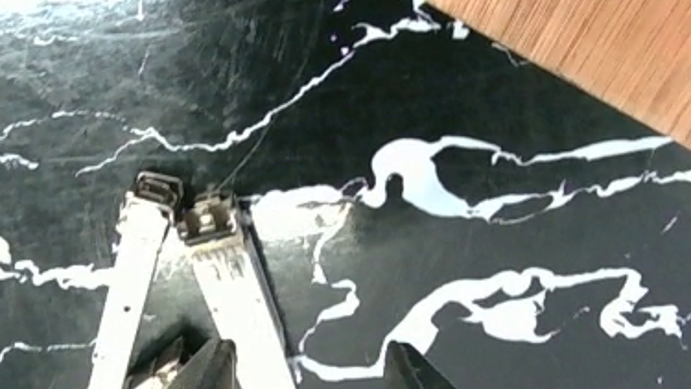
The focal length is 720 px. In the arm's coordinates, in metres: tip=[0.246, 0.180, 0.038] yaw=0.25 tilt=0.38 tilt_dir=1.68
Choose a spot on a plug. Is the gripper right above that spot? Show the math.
Plug: at (242, 310)
Spot straight below the gripper: (302, 280)
Gap right in the picture ≈ -0.014 m
Gap up in the picture ≈ -0.003 m
Picture right, in the arm's axes = (cos(yaw), sin(yaw)) = (cos(0.25), sin(0.25)) = (0.969, 0.247)
Picture up, in the arm's axes = (-sin(yaw), cos(yaw)) = (-0.247, 0.969)
Move = gap right × picture right + gap up × picture up = -0.014 × (0.969, 0.247) + (-0.003) × (-0.247, 0.969) = (-0.013, -0.006) m
Target = tip + move = (0.246, 0.180) + (-0.013, -0.006) = (0.233, 0.174) m
Length of the move = √((-0.013)² + (-0.006)²) = 0.014 m
Lined up (within 0.02 m)? 0.014 < 0.02, so yes
